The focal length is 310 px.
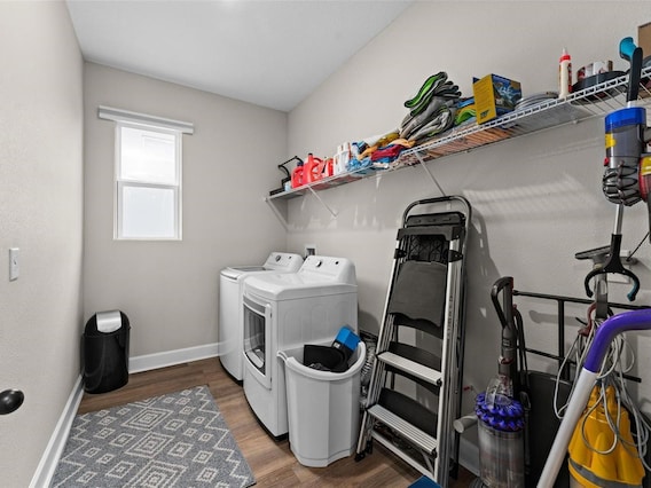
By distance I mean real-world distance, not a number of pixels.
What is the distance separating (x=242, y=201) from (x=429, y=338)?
2323 mm

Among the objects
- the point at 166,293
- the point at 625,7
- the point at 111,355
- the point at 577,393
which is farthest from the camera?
the point at 166,293

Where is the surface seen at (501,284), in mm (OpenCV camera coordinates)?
(697, 162, 1261)

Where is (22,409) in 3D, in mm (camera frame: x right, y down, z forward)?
(-1175, 641, 1136)

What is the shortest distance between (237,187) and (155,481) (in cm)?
252

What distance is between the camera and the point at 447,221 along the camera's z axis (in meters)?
1.70

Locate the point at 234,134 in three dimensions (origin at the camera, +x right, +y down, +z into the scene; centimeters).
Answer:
(-98, -117, 324)

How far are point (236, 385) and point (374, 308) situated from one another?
52.0 inches

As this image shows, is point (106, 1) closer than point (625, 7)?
No

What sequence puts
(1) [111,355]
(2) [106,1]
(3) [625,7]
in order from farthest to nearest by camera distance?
(1) [111,355] > (2) [106,1] > (3) [625,7]

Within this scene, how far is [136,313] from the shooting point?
8.99ft

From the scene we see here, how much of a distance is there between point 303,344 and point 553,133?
167 centimetres

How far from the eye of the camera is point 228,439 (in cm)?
184

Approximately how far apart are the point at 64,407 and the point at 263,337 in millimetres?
1300

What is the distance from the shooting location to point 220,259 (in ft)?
10.4

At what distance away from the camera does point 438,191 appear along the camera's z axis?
188 centimetres

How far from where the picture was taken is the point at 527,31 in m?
1.46

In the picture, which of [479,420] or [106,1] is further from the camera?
[106,1]

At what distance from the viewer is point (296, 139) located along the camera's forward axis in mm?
3383

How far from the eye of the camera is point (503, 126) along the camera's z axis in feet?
4.44

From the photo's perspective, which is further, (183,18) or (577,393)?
(183,18)

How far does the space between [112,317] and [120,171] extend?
51.4 inches

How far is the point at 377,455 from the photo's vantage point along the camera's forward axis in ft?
5.74
